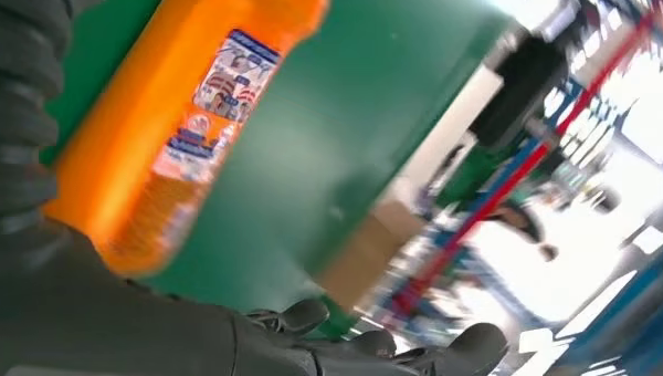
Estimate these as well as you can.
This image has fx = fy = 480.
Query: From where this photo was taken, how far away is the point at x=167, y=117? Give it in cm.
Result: 29.1 centimetres
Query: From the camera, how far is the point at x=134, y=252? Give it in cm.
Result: 33.2 centimetres
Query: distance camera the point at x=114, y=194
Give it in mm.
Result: 298 millimetres
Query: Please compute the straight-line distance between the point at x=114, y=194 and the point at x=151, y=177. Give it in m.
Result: 0.023 metres
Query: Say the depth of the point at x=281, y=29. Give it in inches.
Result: 11.8 inches
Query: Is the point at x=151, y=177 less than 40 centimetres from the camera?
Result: yes
